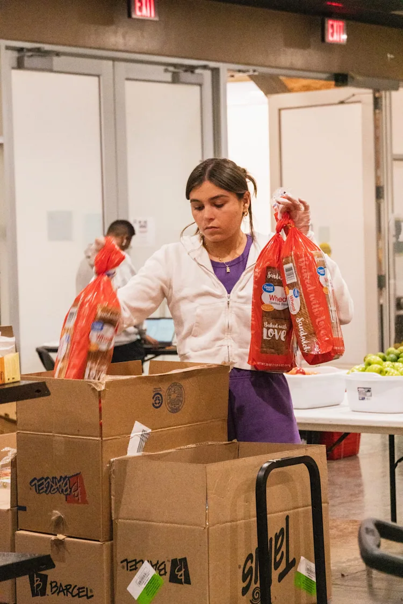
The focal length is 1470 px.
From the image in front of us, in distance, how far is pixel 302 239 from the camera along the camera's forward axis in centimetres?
408

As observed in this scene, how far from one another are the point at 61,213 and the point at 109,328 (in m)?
6.28

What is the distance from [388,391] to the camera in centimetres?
567

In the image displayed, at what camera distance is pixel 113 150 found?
10.5m

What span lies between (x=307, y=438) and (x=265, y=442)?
4015 mm

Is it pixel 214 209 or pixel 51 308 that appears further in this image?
pixel 51 308

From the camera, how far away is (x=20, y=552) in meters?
3.82

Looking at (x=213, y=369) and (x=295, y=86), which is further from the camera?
(x=295, y=86)

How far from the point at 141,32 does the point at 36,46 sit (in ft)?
3.11

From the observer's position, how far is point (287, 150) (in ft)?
44.1

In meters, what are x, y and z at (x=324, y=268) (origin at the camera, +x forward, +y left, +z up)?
(4.01, -0.34, 0.09)

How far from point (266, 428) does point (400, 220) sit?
9.19 metres

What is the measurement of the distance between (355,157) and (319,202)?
58cm

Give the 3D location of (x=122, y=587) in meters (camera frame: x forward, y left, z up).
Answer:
(3.63, 0.20, -0.71)

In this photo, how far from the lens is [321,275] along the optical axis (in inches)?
156

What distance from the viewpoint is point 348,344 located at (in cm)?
1307

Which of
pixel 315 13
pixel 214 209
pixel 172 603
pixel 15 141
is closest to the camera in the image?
pixel 172 603

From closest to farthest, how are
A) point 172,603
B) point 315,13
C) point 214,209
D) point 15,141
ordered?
point 172,603
point 214,209
point 15,141
point 315,13

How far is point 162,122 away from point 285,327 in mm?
6974

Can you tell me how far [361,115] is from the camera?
12937 millimetres

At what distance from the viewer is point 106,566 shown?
365cm

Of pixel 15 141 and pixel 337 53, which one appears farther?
pixel 337 53

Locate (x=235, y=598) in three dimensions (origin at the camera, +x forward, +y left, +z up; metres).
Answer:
(3.51, -0.08, -0.71)
